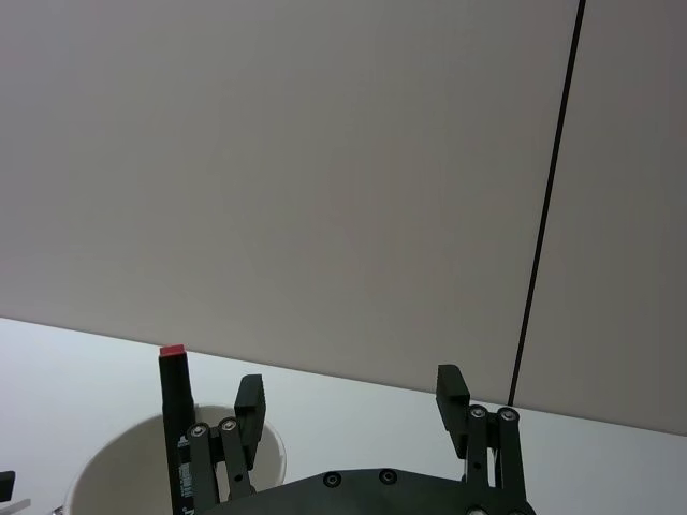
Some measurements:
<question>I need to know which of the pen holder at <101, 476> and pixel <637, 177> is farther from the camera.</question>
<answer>pixel <637, 177></answer>
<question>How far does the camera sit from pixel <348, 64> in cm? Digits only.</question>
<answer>32.5</answer>
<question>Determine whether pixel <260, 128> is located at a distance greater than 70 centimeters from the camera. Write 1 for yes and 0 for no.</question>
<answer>0</answer>
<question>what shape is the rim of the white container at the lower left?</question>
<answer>Its rim is round.</answer>
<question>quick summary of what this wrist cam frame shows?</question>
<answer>An open black gripper over a white surface, with a black marker-like object with a red end by a white container at the lower left, and a plain grey panel with a dark line behind.</answer>
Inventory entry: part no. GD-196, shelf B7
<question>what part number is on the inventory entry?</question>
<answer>The part number is GD-196.</answer>
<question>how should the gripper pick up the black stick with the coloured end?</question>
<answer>Pinch it gently by the sides.</answer>
